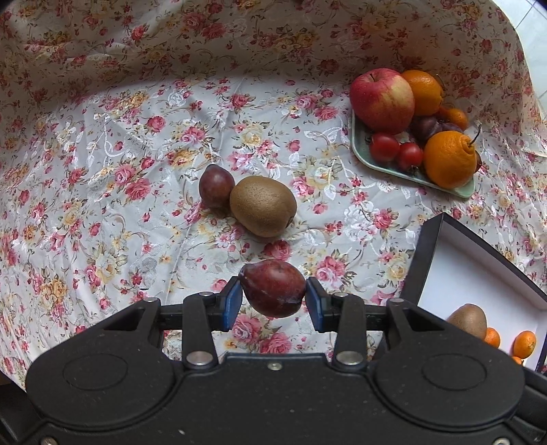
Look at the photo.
> Which is narrower in reality: the red tomato at (384, 145) or the brown kiwi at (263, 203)?
the red tomato
> If the floral cloth at (122, 98) stays put, which way does the red tomato at (384, 145) go to reach it, right or left?
left
> To land on the brown kiwi, should the floral cloth at (122, 98) move up or down on screen?
down
